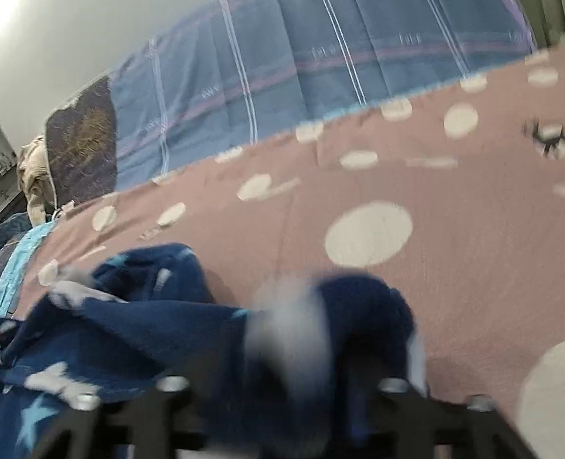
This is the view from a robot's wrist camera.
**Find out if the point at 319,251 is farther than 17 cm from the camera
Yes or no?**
Yes.

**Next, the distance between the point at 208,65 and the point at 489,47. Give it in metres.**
My estimate is 0.838 m.

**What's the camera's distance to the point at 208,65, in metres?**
It's 0.812 m away.

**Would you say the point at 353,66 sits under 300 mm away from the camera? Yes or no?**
No.

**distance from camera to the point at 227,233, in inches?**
Roughly 11.9 in.

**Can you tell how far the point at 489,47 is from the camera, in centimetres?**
Roughly 56.5 cm from the viewpoint.

